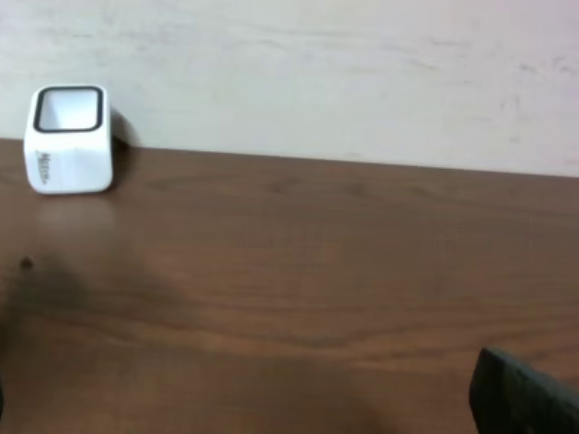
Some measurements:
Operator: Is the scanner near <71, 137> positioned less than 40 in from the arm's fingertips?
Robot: Yep.
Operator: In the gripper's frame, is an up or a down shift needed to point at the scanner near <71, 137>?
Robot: Down.
